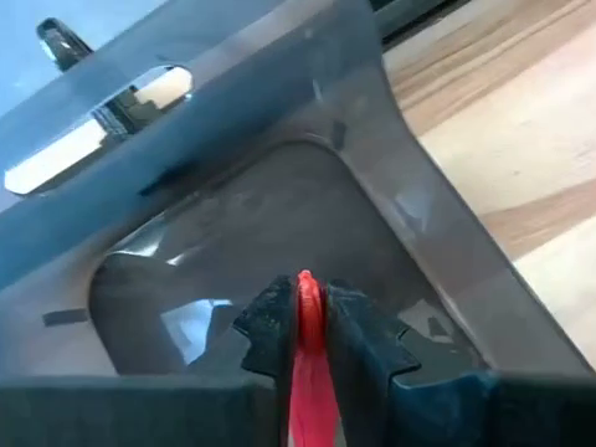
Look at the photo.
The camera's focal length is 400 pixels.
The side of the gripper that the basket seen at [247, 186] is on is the left.
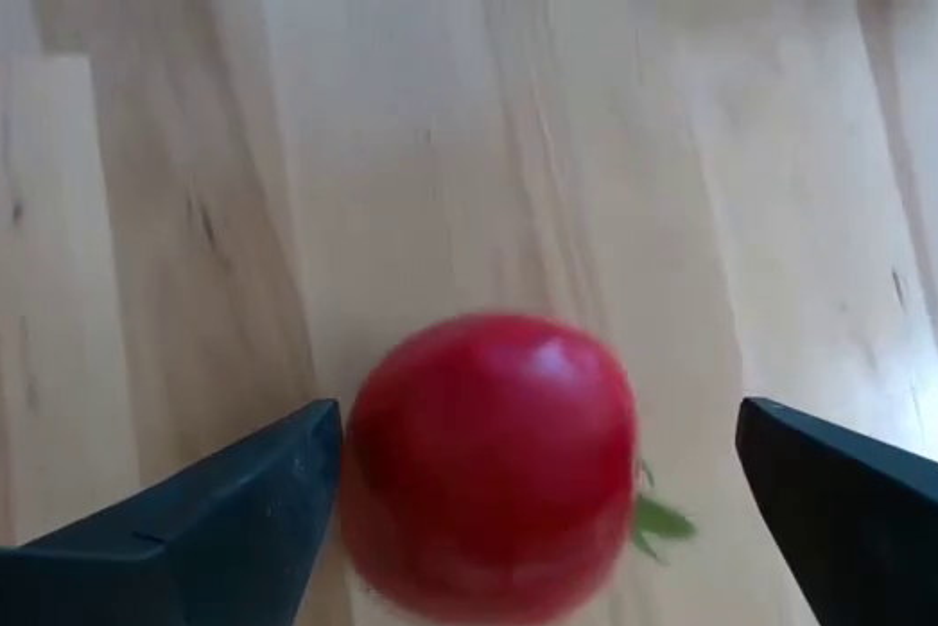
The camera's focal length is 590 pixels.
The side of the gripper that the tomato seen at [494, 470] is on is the left.
